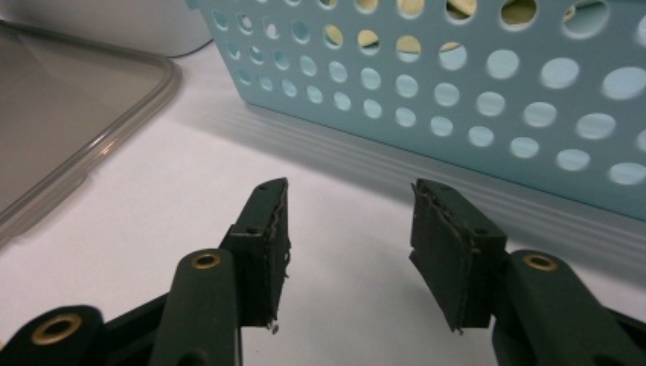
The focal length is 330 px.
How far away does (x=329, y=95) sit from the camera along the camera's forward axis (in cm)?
15.1

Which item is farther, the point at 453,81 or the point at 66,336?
the point at 453,81

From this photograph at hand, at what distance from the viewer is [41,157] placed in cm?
19.0

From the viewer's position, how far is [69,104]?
225 millimetres

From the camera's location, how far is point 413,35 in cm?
10.8

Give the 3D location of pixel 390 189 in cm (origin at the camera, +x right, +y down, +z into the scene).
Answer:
(2.9, 0.3, 14.2)

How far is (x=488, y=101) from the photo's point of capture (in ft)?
0.366

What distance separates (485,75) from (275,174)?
96 millimetres

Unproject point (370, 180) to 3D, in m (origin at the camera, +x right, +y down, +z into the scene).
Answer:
(0.022, -0.001, 0.147)

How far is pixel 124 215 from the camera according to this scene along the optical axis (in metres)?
0.156

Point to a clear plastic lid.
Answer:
(61, 124)

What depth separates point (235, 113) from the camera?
0.632ft

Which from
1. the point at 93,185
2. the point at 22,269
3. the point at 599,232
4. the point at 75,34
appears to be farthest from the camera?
the point at 75,34

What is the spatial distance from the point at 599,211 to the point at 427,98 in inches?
2.96

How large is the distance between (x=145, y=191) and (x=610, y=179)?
19.1 centimetres

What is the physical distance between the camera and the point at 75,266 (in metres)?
0.142

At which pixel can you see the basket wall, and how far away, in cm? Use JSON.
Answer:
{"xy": [474, 99], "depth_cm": 11.4}

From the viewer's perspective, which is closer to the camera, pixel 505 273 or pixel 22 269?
pixel 505 273
